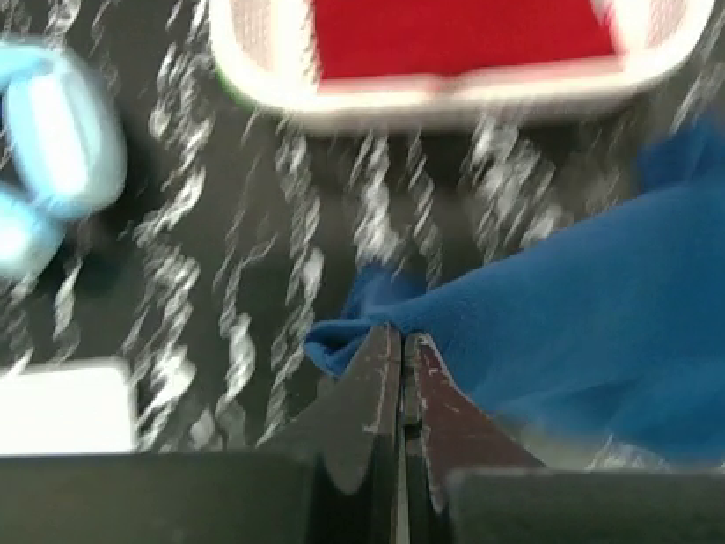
In camera coordinates, the point at (190, 303) has a depth of 54.1 centimetres.
Between the point at (308, 39) and the point at (523, 87), the greater distance from the camera belongs to the point at (308, 39).
The vector from the point at (498, 95) to the point at (308, 39) has a length of 19.9 centimetres.
The distance from the camera to the point at (498, 95) comes out to 46.1 centimetres.
The distance between the lens and the point at (282, 125) is 57.3 centimetres.
Seen from the camera, the point at (37, 4) lies at a depth of 64.5 centimetres.
